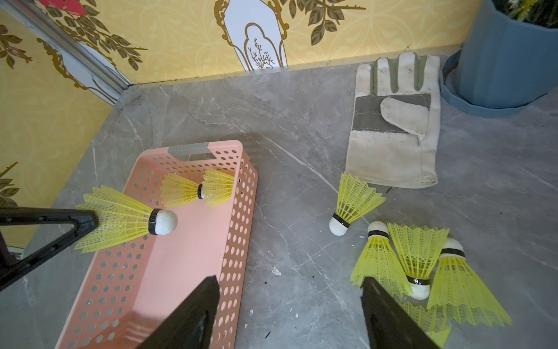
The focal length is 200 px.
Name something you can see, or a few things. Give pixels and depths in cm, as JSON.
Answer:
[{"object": "glove", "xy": [393, 142], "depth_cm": 32.3}]

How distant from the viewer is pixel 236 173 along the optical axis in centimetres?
28.0

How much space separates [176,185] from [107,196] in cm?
15.5

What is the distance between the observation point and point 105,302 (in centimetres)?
29.0

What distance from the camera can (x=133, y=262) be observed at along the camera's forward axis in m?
0.331

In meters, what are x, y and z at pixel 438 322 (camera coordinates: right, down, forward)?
(0.166, 0.147, 0.211)

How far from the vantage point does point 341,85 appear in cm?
41.1

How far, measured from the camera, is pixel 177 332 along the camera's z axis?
0.064m

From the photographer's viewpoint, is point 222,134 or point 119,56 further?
point 119,56

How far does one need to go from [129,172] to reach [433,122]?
634mm

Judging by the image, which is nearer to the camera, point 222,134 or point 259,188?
point 259,188

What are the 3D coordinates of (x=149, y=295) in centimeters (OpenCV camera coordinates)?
(-22.7, 18.6, 32.8)

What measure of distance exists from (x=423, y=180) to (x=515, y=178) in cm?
11.1

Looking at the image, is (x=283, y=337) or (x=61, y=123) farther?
(x=61, y=123)

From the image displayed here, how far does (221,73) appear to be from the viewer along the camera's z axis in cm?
54.7

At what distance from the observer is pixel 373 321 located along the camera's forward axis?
0.081 metres

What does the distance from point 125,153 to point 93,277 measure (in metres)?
0.326

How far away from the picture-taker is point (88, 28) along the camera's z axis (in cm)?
50.3
